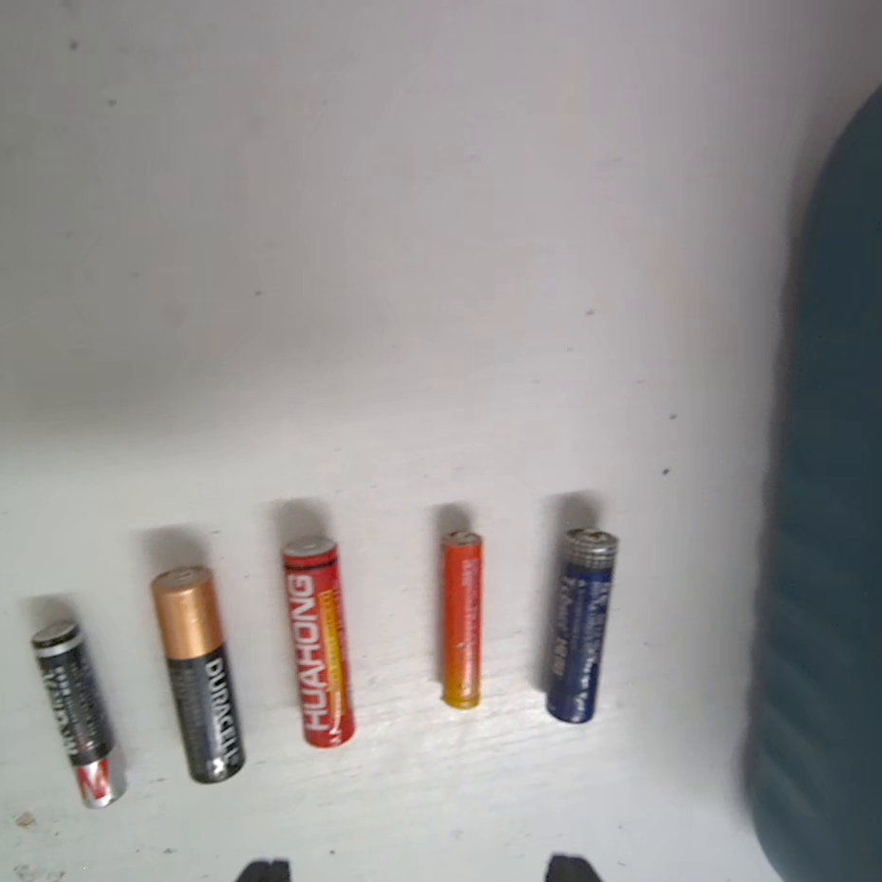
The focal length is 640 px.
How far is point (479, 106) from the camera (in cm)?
13.7
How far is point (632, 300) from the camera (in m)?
0.154
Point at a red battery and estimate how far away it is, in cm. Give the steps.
Location: (309, 556)
Endpoints: (307, 537), (329, 746)
Apparent size = √((329 - 307)² + (746 - 537)²) = 210 px
Actual size ≈ 4.9 cm
Distance = focal length × actual size / apparent size = 640 × 4.9 / 210 = 14.9 cm
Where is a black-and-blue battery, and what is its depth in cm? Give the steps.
Location: (589, 552)
Endpoints: (567, 721), (592, 528)
Apparent size = √((592 - 567)² + (721 - 528)²) = 195 px
Actual size ≈ 4.8 cm
Distance = focal length × actual size / apparent size = 640 × 4.8 / 195 = 15.8 cm
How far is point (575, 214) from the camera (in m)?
0.146
